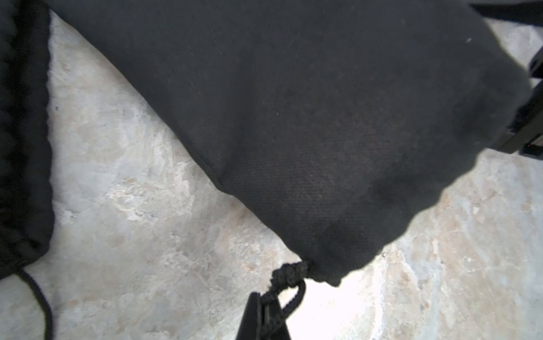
From the lens, point (230, 46) is about 12.6 cm away.
Point (65, 41) lies at roughly 14.3 cm from the camera.
A straight line from point (229, 208) to point (374, 142) would be 9.4 cm long.
From point (502, 244) to point (230, 46) it is 26.2 cm.
